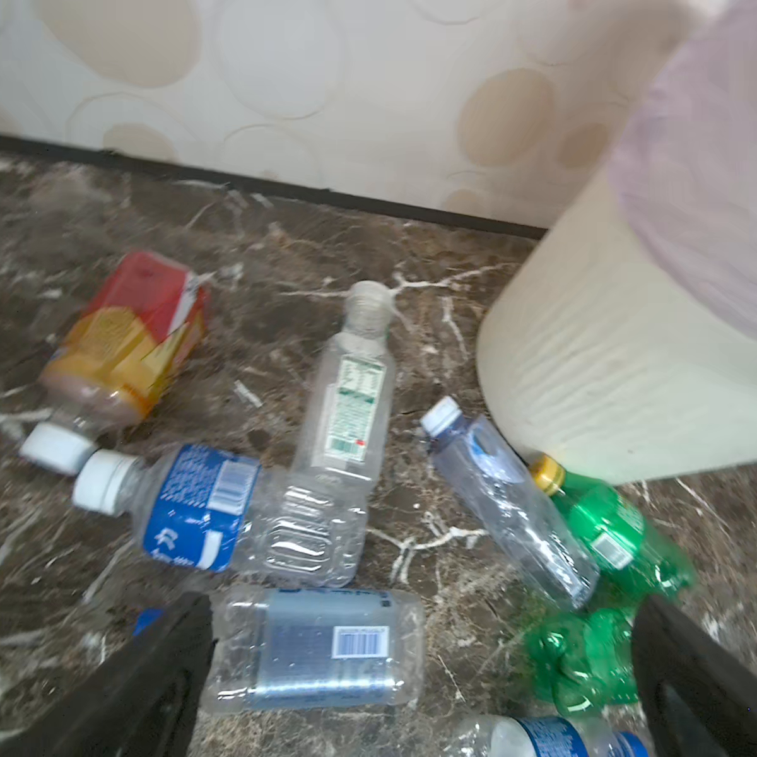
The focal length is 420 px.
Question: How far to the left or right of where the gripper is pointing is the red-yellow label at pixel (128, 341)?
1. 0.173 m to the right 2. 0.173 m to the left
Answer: 2.

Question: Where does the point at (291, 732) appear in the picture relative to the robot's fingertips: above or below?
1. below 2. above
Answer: 1.

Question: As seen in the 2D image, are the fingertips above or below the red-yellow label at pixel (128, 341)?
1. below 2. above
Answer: 1.

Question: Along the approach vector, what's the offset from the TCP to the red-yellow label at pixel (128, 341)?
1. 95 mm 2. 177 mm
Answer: 2.

